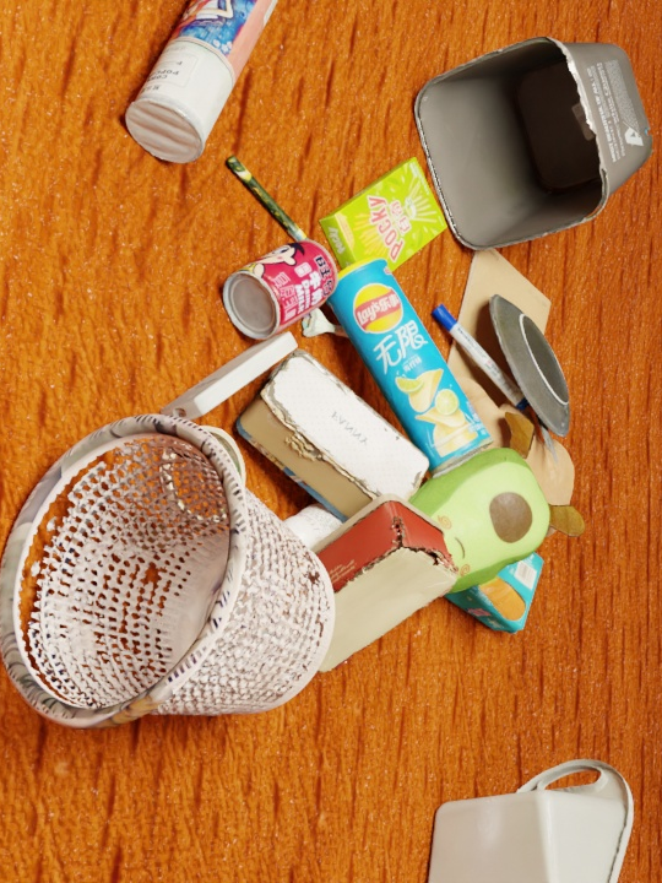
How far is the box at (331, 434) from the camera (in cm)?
102.3
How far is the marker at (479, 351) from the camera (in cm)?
122.7
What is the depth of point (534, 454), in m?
1.200
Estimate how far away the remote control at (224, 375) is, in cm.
98.5
